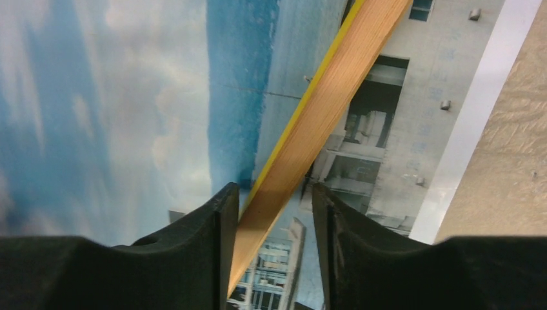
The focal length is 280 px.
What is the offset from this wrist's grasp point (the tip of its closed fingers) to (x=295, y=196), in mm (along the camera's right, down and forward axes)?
(11, 5, 9)

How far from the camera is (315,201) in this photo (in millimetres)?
141

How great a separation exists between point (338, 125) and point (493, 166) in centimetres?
8.9

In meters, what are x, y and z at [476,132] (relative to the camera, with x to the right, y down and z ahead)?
(0.100, -0.014, 0.140)

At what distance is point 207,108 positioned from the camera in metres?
0.142

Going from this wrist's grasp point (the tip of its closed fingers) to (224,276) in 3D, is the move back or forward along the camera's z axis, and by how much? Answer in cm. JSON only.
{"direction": "back", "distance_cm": 3.9}

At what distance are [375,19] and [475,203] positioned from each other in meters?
0.121

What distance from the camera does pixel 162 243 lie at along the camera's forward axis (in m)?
0.071

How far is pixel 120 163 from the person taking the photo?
0.512 ft

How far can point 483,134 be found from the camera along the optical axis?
14.4 centimetres

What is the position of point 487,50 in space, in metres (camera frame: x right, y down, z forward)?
(0.096, -0.050, 0.126)

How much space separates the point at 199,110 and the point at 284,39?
0.178 ft

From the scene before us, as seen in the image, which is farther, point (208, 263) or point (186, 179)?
point (186, 179)

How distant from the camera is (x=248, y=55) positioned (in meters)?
0.132

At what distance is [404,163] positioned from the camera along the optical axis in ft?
0.485

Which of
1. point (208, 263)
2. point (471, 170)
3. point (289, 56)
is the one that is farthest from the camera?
point (471, 170)

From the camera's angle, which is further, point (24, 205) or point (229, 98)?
point (24, 205)

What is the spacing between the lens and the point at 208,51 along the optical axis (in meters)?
0.132

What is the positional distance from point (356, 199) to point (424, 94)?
0.064 metres

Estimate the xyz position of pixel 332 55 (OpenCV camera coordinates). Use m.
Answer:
(0.022, -0.042, 0.113)

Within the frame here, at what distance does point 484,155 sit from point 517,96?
3.2 cm

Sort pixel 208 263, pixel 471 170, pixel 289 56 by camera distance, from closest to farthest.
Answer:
pixel 208 263 < pixel 289 56 < pixel 471 170

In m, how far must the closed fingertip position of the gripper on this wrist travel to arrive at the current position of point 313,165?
0.024

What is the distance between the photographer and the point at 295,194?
0.158 m

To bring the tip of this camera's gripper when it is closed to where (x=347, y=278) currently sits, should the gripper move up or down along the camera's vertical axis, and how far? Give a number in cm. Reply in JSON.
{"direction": "down", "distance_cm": 1.8}

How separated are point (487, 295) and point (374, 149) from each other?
0.393 ft
